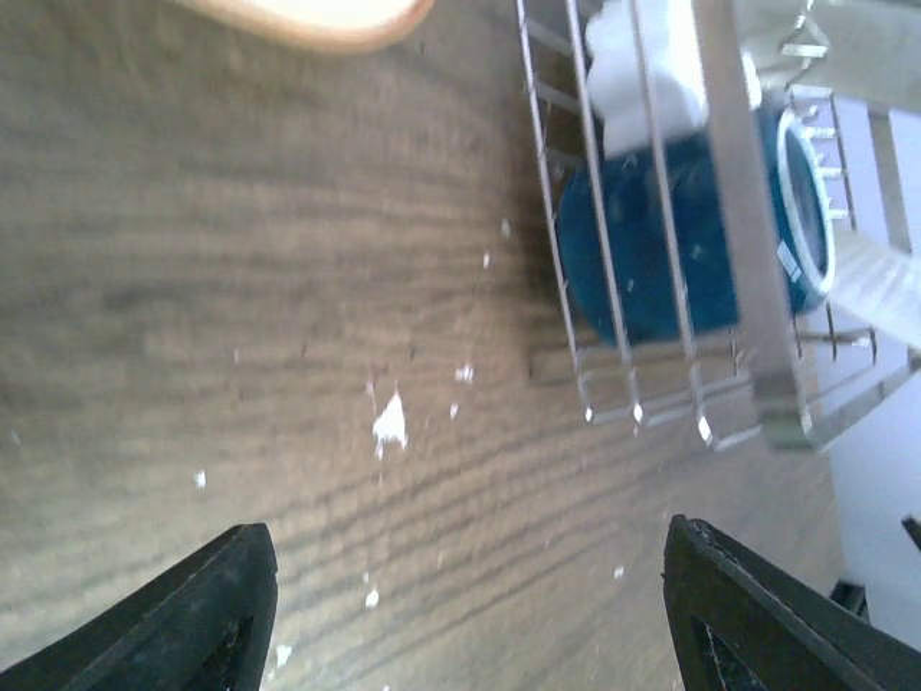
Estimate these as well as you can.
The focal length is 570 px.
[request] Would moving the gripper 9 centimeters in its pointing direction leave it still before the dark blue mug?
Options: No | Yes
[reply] Yes
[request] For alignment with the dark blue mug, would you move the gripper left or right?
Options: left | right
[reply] right
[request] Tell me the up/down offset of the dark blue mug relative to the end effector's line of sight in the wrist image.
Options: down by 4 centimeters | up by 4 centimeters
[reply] up by 4 centimeters
